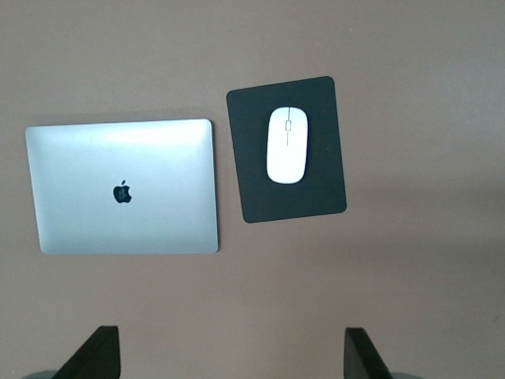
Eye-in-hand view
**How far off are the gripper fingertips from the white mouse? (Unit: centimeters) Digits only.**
44.3

